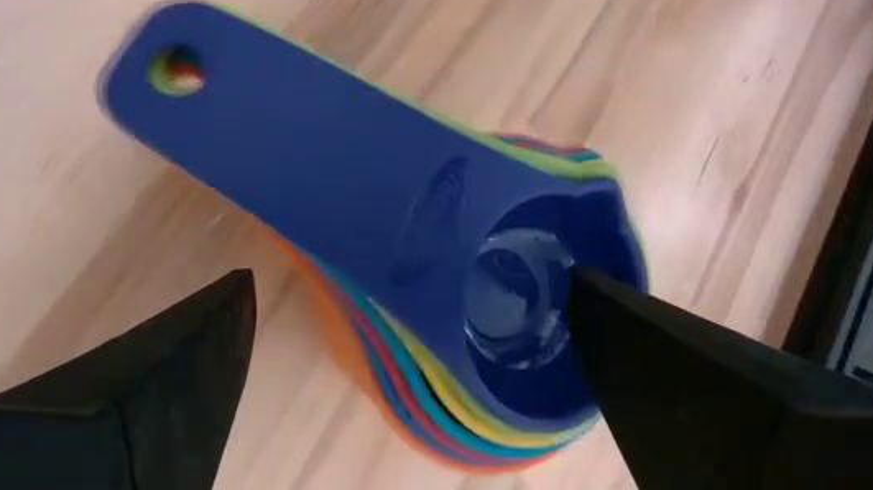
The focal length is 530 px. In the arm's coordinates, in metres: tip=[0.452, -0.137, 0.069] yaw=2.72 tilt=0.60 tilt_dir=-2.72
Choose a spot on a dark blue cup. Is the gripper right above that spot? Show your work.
Dark blue cup: at (388, 211)
Going straight down, the gripper lands at: (418, 288)
Offset right in the picture ≈ -0.010 m
Offset up in the picture ≈ 0.015 m
Picture right, in the arm's axes = (cos(yaw), sin(yaw)) = (cos(2.72), sin(2.72)) = (-0.912, 0.409)
Picture up, in the arm's axes = (-sin(yaw), cos(yaw)) = (-0.409, -0.912)
Move = offset right * picture right + offset up * picture up = -0.010 * (-0.912, 0.409) + 0.015 * (-0.409, -0.912) = (0.003, -0.018) m
Goal = tip + move = (0.452, -0.137) + (0.003, -0.018) = (0.455, -0.155) m
Distance to move = sqrt(0.003^2 + (-0.018)^2) = 0.018 m
Lined up (within 0.02 m)? 0.018 < 0.02, so yes
